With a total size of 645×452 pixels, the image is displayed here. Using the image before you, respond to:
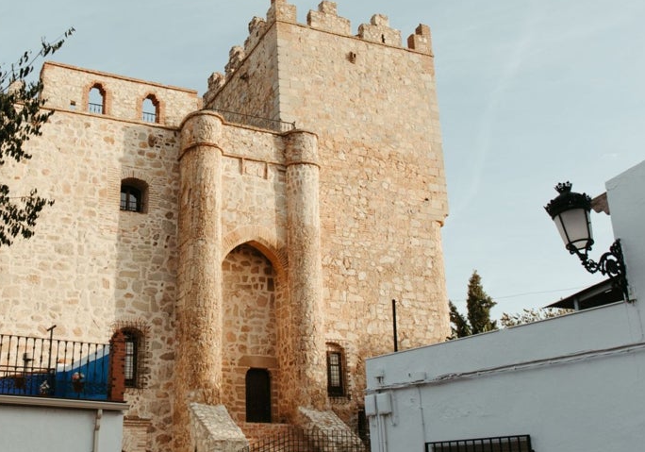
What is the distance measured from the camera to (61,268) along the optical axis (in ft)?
64.0

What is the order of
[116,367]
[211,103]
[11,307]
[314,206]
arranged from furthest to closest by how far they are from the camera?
[211,103]
[314,206]
[11,307]
[116,367]

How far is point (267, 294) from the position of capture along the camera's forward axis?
22.3 m

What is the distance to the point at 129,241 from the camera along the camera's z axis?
20.8 m

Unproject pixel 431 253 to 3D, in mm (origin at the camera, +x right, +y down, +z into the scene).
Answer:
(3189, 791, 24598)

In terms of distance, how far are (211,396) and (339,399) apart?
405 centimetres

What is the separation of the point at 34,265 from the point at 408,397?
11.9m

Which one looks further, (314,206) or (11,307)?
(314,206)

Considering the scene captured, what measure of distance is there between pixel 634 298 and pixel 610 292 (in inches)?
57.0

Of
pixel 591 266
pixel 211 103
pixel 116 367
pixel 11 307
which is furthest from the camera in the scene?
pixel 211 103

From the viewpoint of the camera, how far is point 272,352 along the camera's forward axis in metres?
21.9

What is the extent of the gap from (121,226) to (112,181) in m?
1.18

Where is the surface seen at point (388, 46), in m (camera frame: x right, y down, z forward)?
(2.14, -5.81, 26.51)

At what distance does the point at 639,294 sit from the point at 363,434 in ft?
44.6

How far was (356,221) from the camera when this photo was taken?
2354 centimetres

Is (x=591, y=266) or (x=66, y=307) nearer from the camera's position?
(x=591, y=266)

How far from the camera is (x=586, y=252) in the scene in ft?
26.8

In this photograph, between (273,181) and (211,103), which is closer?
(273,181)

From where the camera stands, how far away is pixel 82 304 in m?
19.6

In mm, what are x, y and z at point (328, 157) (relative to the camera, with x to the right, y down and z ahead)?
(167, -2015, 23882)

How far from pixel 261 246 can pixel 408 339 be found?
5049 millimetres

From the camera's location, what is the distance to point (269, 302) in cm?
2230

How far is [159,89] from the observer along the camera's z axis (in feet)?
75.8
